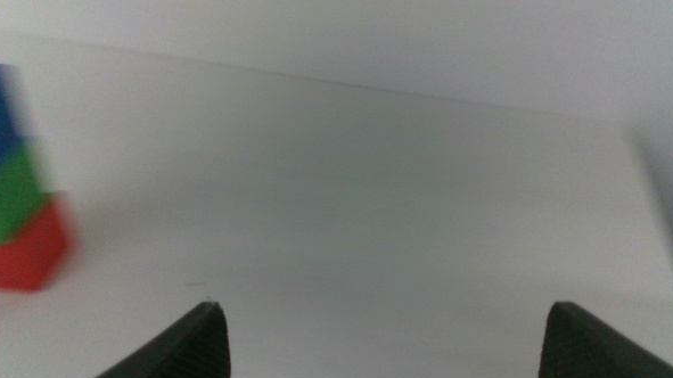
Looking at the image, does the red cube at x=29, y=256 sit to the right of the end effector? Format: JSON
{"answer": false}
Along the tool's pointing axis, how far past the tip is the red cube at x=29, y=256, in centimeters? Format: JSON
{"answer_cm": 20.5}
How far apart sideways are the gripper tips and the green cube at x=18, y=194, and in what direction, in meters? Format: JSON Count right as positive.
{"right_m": -0.213}
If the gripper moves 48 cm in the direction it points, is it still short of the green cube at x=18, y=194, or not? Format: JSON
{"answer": false}
